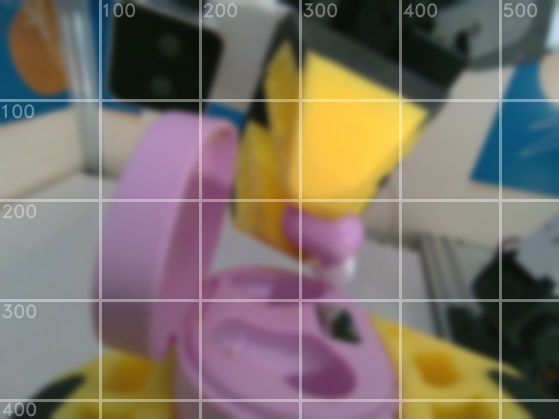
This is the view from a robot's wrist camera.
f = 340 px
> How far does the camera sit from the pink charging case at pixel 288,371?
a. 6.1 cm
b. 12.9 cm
a. 6.1 cm
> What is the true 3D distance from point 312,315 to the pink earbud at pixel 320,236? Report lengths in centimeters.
1.8 cm.
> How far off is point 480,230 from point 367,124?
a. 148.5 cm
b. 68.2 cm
b. 68.2 cm
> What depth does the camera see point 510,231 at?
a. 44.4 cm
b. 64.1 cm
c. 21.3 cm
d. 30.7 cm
b. 64.1 cm
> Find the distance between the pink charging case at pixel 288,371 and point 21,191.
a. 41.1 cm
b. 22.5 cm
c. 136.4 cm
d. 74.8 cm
d. 74.8 cm
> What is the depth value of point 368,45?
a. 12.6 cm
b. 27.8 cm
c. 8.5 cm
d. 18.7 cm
a. 12.6 cm
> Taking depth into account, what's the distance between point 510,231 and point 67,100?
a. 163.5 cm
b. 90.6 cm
b. 90.6 cm
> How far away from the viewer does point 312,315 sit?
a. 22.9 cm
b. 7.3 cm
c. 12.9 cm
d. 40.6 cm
b. 7.3 cm
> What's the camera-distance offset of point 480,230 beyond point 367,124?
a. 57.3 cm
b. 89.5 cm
a. 57.3 cm
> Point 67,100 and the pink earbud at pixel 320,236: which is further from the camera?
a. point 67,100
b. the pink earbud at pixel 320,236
a. point 67,100
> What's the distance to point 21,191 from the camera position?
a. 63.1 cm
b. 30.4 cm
a. 63.1 cm
